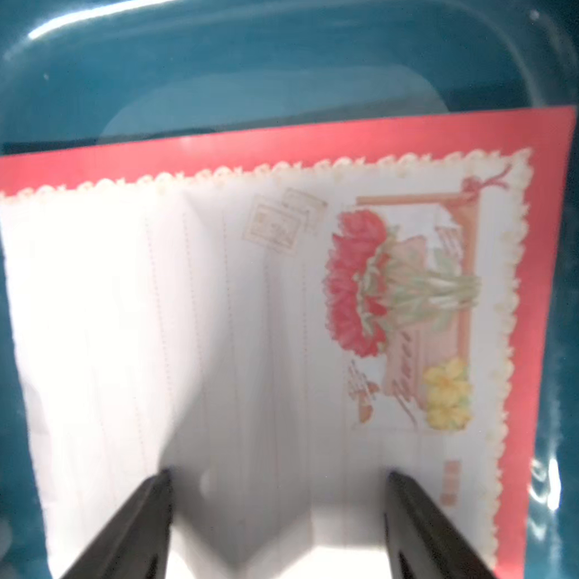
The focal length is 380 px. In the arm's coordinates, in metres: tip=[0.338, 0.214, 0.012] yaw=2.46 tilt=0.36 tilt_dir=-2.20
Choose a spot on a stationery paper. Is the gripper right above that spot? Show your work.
Stationery paper: pixel (278, 297)
Going straight down, the gripper lands at: (285, 497)
Gap right in the image ≈ -0.001 m
Gap up in the image ≈ 0.048 m
Image right, in the arm's axes = (cos(yaw), sin(yaw)) = (cos(2.46), sin(2.46)) = (-0.777, 0.630)
Image up, in the arm's axes = (-sin(yaw), cos(yaw)) = (-0.630, -0.777)
Move = gap right × image right + gap up × image up = -0.001 × (-0.777, 0.630) + 0.048 × (-0.630, -0.777) = (-0.029, -0.038) m
Goal = tip + move = (0.338, 0.214) + (-0.029, -0.038) = (0.309, 0.176) m
Distance to move = √((-0.029)² + (-0.038)²) = 0.048 m
Lined up (within 0.02 m)? 0.048 ≥ 0.02, so no
